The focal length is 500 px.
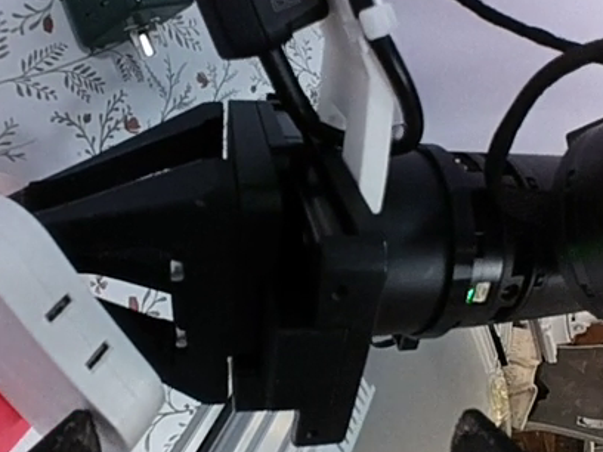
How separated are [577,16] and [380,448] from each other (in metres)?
0.515

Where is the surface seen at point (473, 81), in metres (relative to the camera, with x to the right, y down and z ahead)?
(0.214, -0.174, 0.581)

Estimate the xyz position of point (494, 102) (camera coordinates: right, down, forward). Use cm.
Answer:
(24.4, -15.1, 58.8)

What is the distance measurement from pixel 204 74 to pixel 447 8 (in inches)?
13.10

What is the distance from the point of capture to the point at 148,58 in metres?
0.308

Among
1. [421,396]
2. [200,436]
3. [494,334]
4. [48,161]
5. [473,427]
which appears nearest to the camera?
[473,427]

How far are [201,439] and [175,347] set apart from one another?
195 mm

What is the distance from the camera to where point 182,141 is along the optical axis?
5.53 inches

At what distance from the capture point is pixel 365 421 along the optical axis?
0.450m

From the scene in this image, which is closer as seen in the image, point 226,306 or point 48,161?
point 226,306

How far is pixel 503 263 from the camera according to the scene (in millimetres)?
130

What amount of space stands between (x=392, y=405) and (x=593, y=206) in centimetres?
43.7

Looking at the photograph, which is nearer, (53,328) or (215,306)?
(53,328)

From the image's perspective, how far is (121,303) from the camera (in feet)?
0.873

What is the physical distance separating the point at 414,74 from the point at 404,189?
51.6cm

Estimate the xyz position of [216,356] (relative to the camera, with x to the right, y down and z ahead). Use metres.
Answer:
(-0.021, 0.033, 0.122)

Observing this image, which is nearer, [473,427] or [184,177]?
[473,427]

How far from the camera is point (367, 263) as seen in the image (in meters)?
0.093

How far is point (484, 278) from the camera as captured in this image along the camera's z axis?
0.130 m

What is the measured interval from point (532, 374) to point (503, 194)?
1.580 metres

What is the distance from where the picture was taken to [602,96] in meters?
0.539

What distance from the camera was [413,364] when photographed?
1.829 ft

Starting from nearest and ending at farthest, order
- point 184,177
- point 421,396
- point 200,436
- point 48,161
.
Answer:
1. point 184,177
2. point 48,161
3. point 200,436
4. point 421,396
